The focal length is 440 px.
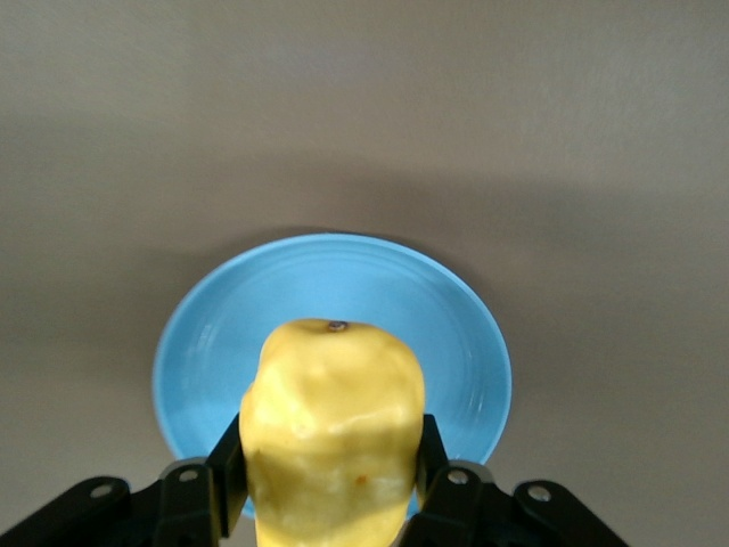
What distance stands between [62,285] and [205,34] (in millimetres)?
154

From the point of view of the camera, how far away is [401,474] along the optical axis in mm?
127

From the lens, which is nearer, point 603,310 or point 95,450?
point 603,310

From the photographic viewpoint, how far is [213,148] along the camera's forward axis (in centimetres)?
21.9

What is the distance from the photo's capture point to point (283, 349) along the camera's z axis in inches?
4.95

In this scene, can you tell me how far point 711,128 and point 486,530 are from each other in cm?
23.5

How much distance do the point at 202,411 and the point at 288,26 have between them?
211 mm

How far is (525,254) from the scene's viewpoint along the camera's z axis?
0.244 metres

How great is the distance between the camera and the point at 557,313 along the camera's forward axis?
0.257m

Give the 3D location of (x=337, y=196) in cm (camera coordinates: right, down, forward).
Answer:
(-1.5, -4.1, 22.9)

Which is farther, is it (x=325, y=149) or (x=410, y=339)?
(x=410, y=339)

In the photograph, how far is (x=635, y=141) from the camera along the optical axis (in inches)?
8.87

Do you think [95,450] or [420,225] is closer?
[420,225]

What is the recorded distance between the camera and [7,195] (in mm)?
223

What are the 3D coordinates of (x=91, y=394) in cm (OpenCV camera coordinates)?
(-16.7, 7.2, 26.4)

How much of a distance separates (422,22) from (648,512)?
0.354 meters

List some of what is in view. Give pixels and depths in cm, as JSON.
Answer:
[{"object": "plate", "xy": [450, 331], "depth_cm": 24.6}, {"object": "potato", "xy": [333, 427], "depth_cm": 11.5}]

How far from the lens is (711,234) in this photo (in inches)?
9.59
